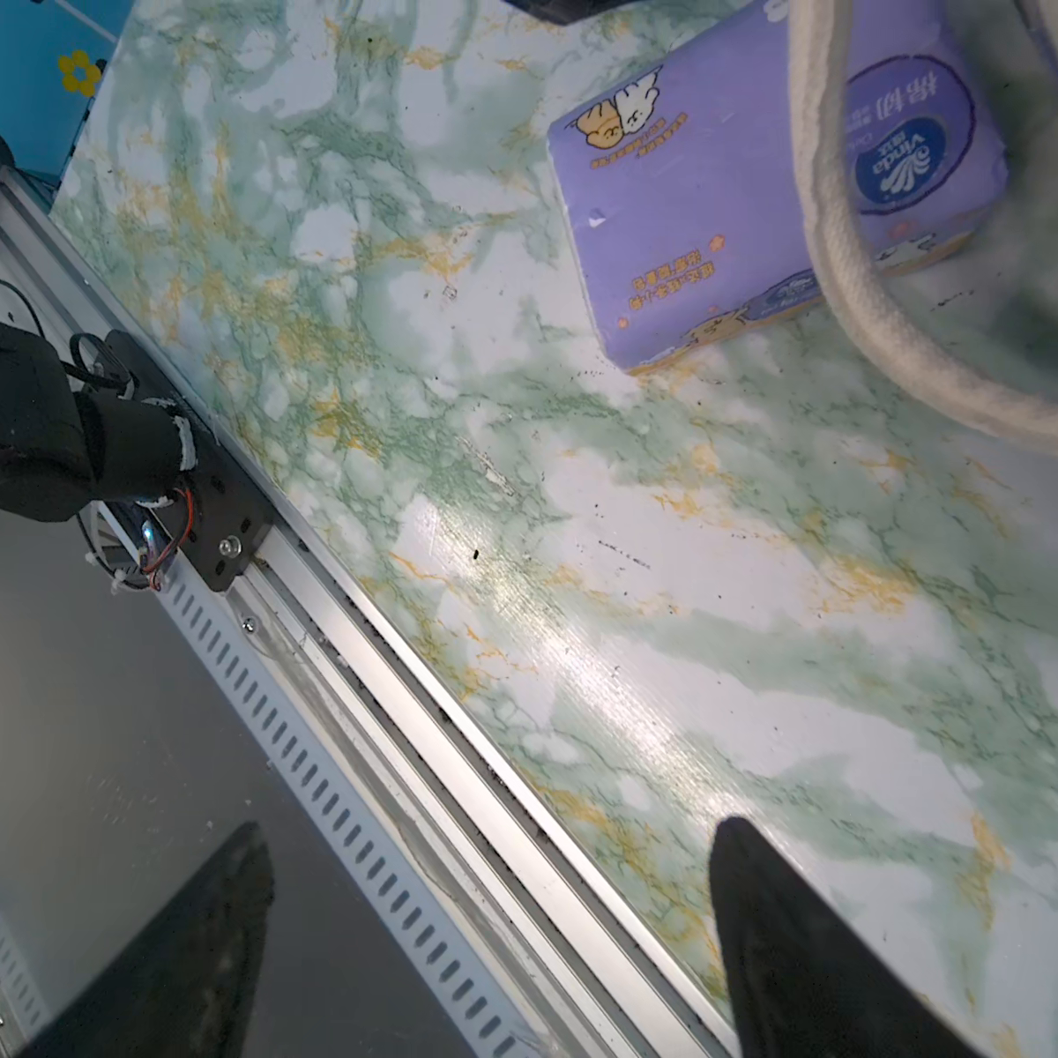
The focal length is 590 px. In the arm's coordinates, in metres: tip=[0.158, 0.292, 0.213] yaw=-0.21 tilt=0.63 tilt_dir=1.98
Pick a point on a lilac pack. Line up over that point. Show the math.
Lilac pack: at (674, 170)
Going straight down, the gripper lands at: (644, 648)
Offset right in the picture ≈ 0.019 m
Offset up in the picture ≈ 0.180 m
Picture right, in the arm's axes = (cos(yaw), sin(yaw)) = (cos(-0.21), sin(-0.21)) = (0.978, -0.208)
Picture up, in the arm's axes = (-sin(yaw), cos(yaw)) = (0.208, 0.978)
Move = offset right × picture right + offset up × picture up = 0.019 × (0.978, -0.208) + 0.180 × (0.208, 0.978) = (0.056, 0.172) m
Goal = tip + move = (0.158, 0.292) + (0.056, 0.172) = (0.214, 0.464) m
Distance to move = √(0.056² + 0.172²) = 0.181 m
Already lined up (within 0.02 m)? 0.181 ≥ 0.02, so no
